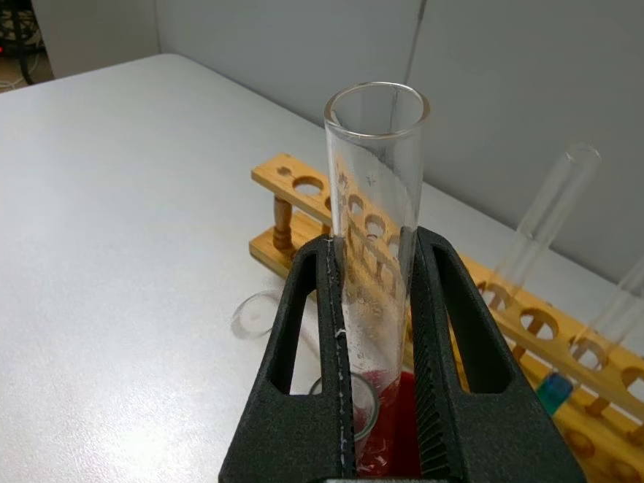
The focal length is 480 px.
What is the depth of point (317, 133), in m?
0.570
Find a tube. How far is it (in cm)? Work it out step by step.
Pixel: (572, 174)
Opposite edges: (524, 216), (554, 236)
Span in the image = sqrt((554 - 524)^2 + (236 - 216)^2) = 36 px
Physical span: about 1.7 cm
Distance from the camera = focal length * physical span / span in the image = 480 * 1.7 / 36 = 22.7 cm
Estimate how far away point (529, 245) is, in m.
0.240
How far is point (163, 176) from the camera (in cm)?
47.1
